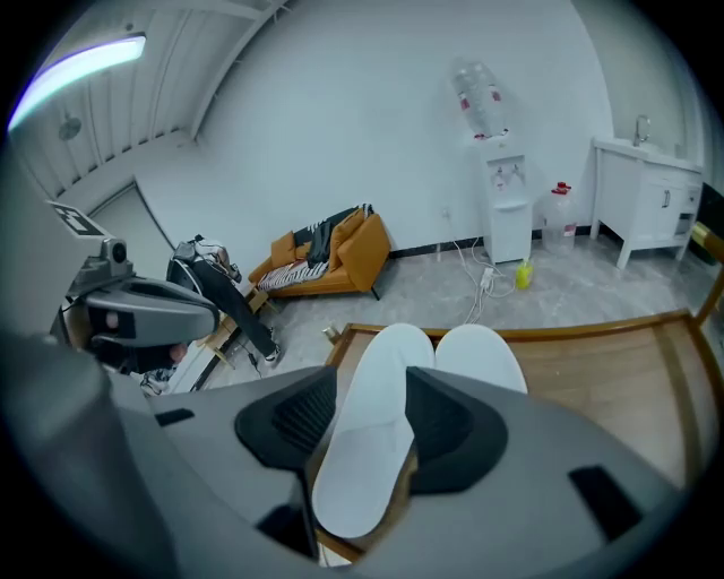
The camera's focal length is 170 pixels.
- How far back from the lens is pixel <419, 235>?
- 154.2 cm
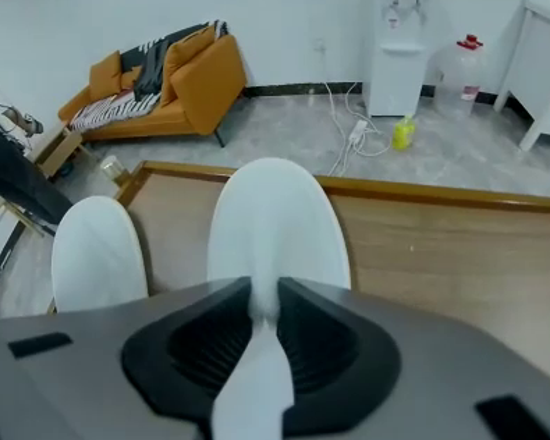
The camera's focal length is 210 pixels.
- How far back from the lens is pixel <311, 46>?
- 106.1 cm
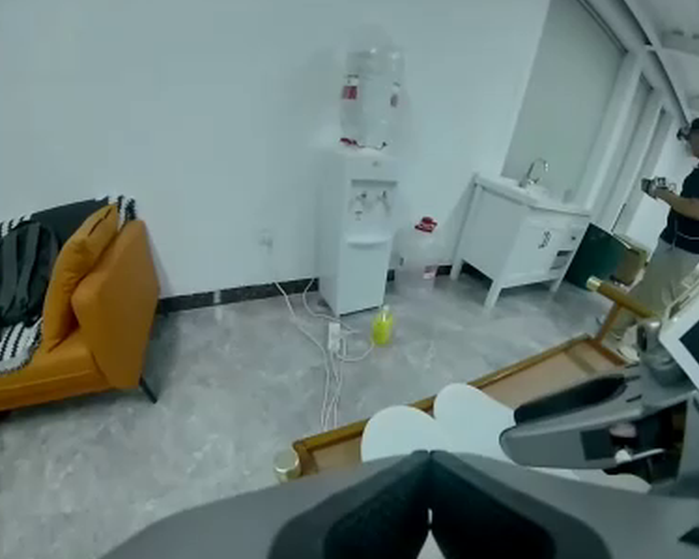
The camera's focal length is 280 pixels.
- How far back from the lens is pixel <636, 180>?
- 247.9 cm
